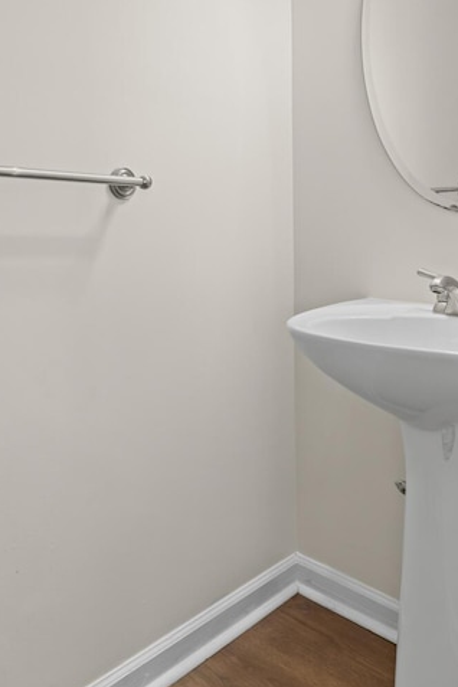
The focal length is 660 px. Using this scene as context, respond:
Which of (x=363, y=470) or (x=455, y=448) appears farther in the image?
(x=363, y=470)

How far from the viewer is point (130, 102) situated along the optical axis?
1277 millimetres

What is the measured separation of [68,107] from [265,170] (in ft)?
1.93

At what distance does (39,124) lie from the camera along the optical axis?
1.14m

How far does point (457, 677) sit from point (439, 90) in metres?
1.12

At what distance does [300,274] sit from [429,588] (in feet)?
2.53

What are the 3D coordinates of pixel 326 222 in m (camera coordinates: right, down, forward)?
(0.24, -0.31, 1.63)

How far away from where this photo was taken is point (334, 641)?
5.51 ft

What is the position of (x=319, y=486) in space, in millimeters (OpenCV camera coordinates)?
(228, 349, 1789)

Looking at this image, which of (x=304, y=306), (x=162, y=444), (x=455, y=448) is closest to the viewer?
(x=455, y=448)

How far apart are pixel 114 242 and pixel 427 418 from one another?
658mm

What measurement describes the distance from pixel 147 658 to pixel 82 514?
0.37 metres

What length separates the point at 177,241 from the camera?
1.43 meters

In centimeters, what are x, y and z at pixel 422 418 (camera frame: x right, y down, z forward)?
(32, 12, 115)

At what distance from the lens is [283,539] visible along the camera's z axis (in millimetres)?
1829

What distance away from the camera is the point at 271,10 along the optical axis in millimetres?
1556

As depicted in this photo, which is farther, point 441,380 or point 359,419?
point 359,419

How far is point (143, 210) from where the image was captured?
134cm

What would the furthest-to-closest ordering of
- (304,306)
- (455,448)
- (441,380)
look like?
1. (304,306)
2. (455,448)
3. (441,380)

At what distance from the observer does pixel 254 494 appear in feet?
5.65

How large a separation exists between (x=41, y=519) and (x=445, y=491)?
0.72 m

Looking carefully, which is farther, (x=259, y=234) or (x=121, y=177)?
(x=259, y=234)

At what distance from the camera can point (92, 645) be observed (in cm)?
139
